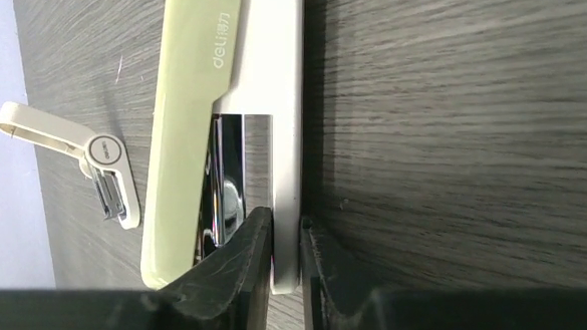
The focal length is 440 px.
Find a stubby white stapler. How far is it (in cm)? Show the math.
Position in the image: (22, 121)
Endpoints: (22, 104), (138, 199)
Apparent span = sqrt((138 - 22)^2 + (199 - 104)^2) = 150 px
Actual span: about 9.5 cm
Depth = focal length * actual span / apparent span = 440 * 9.5 / 150 = 27.9 cm
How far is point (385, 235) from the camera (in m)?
0.13
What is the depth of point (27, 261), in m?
0.71
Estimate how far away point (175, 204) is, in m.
0.14
